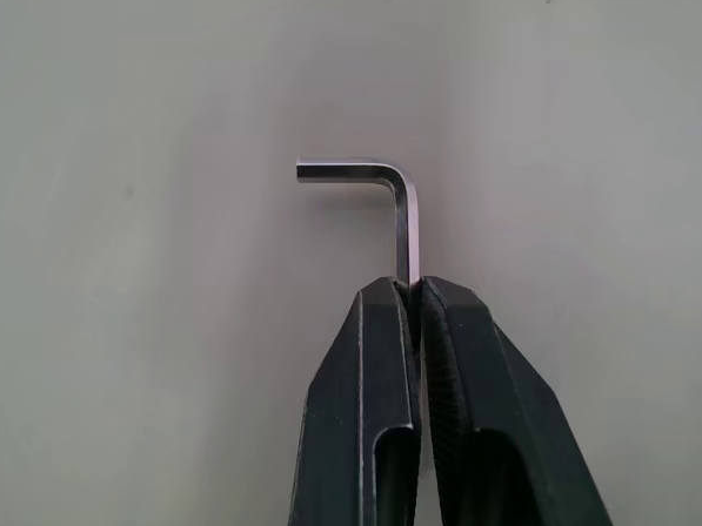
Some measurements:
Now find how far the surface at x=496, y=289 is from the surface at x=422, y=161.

3.5 cm

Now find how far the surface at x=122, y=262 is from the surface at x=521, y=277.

9.7 cm

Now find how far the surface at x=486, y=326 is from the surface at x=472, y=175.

5.0 cm

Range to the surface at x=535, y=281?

10.7 cm

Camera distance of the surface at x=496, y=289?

10.6 cm

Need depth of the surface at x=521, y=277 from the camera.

10.7 cm

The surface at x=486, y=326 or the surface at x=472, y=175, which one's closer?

the surface at x=486, y=326

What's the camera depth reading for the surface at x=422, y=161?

11.4 cm

